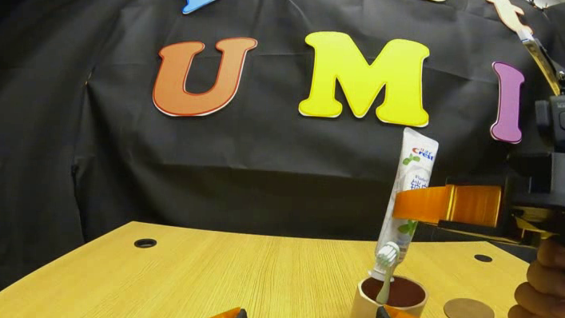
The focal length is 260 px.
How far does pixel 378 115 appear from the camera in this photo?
0.614m

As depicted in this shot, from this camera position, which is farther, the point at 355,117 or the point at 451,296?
the point at 355,117

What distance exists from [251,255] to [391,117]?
0.503m

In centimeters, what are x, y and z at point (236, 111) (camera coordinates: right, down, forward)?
(-11.7, -14.1, 64.0)

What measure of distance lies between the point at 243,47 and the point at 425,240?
81.0 cm

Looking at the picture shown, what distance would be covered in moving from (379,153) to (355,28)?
0.433m

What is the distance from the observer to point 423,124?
1.983ft

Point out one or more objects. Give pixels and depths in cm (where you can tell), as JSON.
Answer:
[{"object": "white toothpaste tube", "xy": [415, 179], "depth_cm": 19.6}, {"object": "wooden table", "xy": [253, 291], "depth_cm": 32.4}, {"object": "round brown coaster", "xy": [468, 312], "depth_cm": 23.1}, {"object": "white toothbrush", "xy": [387, 258]}]

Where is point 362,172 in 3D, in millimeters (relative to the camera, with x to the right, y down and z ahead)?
(195, 33, 606)

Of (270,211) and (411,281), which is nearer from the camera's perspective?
(411,281)

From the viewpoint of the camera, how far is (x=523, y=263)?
0.371 meters

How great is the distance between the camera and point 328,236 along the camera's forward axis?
1.997 feet

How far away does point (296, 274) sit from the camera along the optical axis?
0.388 meters

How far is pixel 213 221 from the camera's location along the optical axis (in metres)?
0.626

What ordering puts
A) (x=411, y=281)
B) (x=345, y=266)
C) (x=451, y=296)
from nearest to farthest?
(x=411, y=281) < (x=451, y=296) < (x=345, y=266)

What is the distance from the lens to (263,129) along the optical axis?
24.85 inches

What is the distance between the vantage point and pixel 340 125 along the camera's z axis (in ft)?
2.040

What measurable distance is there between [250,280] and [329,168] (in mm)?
357
